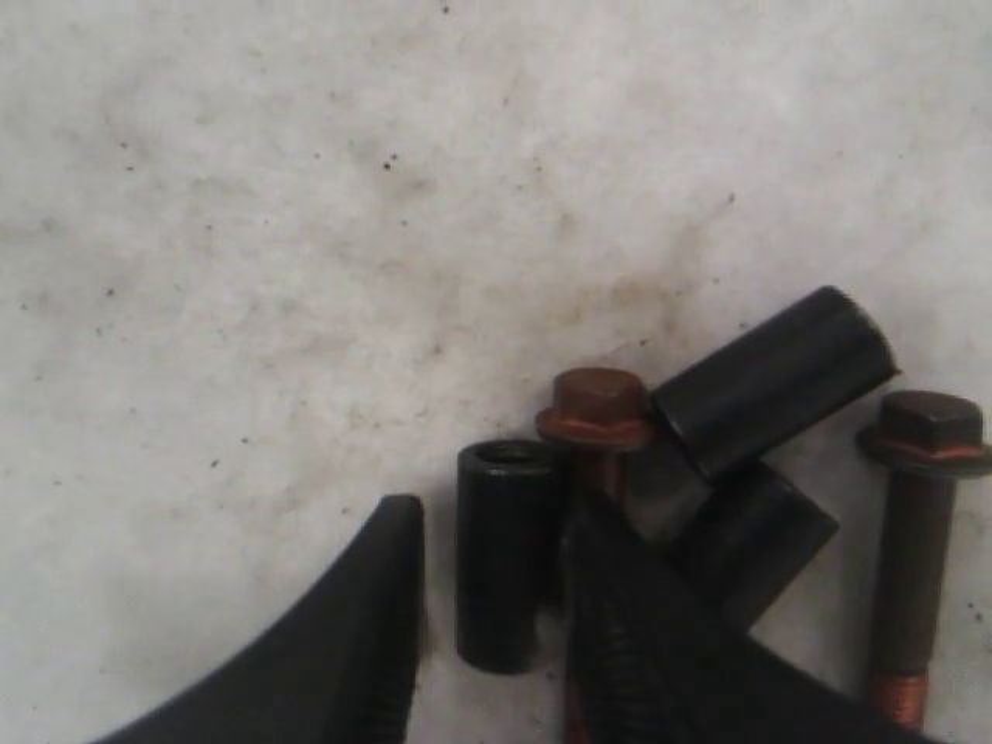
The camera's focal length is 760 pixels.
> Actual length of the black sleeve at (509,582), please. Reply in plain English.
Estimated 36 millimeters.
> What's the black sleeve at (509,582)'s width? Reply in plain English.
Around 16 millimeters across.
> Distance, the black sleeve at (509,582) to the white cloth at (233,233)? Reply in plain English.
The distance is about 72 millimeters.
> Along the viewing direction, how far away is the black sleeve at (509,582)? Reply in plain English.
Maybe 118 millimeters.
